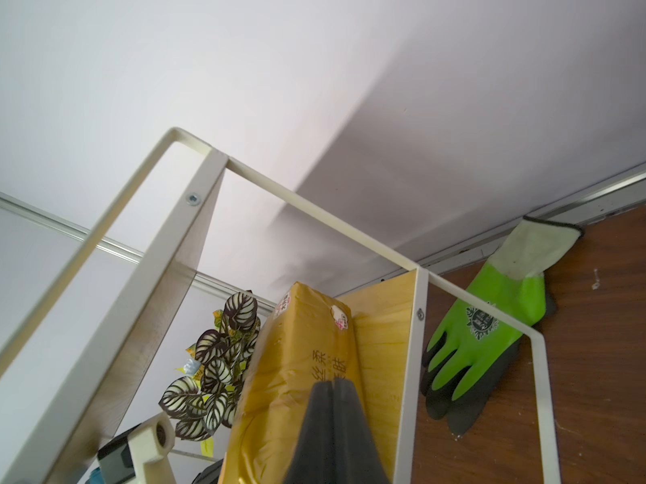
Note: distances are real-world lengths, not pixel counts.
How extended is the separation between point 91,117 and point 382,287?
0.448m

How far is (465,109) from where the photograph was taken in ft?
0.864

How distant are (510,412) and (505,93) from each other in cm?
28.1

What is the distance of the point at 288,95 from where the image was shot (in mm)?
290

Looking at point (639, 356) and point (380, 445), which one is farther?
point (639, 356)

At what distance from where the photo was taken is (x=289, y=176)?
39.4 cm

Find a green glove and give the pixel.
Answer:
[483, 318]

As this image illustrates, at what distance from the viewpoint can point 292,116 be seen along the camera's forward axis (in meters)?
0.311

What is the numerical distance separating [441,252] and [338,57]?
31.1cm

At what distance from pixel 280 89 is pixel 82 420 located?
28.4 centimetres

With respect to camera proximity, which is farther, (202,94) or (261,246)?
(261,246)

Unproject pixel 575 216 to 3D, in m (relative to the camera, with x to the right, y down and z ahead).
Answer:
(0.263, -0.025, 0.283)

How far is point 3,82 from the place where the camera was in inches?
14.25

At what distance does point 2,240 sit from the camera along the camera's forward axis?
672 mm

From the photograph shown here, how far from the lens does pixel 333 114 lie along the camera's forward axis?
0.987 ft

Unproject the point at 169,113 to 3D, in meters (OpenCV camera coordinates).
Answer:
(-0.193, -0.150, 0.339)

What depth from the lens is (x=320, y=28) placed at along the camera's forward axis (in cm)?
23.2

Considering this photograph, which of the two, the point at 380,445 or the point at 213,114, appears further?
the point at 213,114
